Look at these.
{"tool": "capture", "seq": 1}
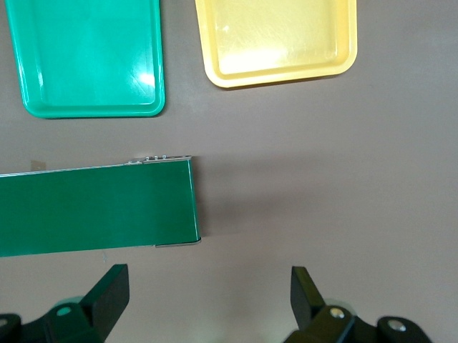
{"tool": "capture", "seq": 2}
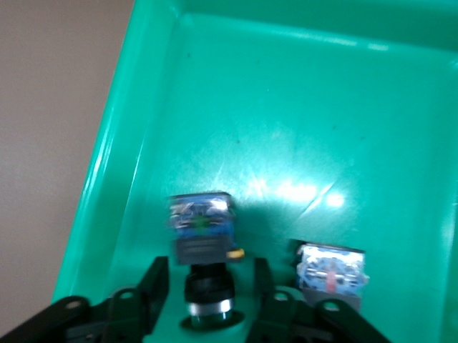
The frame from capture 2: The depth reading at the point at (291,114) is 19.2 centimeters.
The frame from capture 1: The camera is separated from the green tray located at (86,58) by 49.7 centimeters.
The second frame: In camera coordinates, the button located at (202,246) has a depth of 14.5 centimeters.
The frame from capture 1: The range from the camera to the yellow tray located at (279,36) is 49.1 centimeters.
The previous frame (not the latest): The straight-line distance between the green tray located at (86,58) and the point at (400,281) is 77.7 centimeters.
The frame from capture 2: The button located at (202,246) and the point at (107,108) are 10.5 centimeters apart.
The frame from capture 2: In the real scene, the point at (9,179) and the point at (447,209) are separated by 30.3 centimeters, point to point.
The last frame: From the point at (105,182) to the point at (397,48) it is 22.0 centimeters.
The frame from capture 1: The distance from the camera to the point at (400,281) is 59.5 centimeters.
